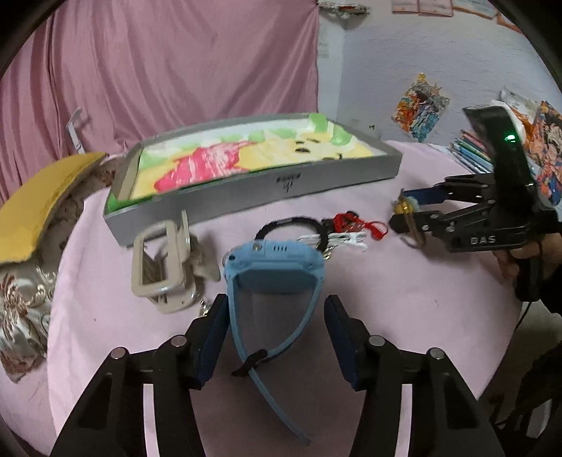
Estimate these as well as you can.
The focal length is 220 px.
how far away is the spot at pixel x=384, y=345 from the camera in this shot ~6.8 centimeters
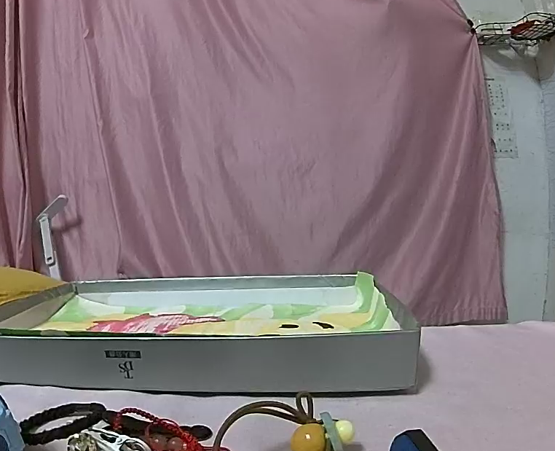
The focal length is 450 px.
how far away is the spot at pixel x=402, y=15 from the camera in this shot ~130.3 centimeters
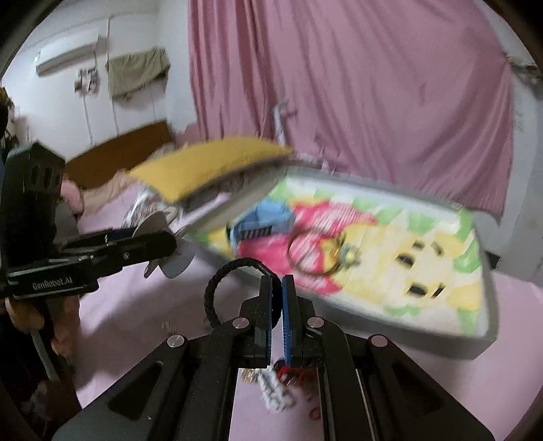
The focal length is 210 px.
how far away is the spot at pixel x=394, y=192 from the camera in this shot ~29.8 centimeters
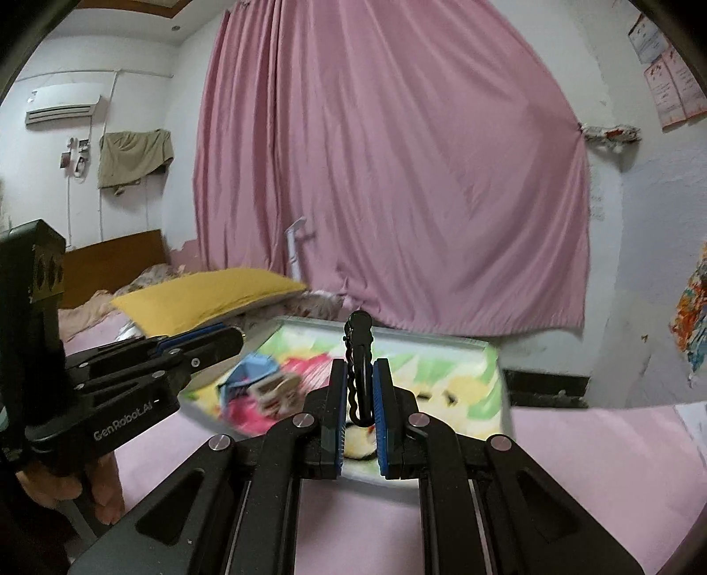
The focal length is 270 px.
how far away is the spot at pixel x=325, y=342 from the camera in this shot ~42.6 centimeters
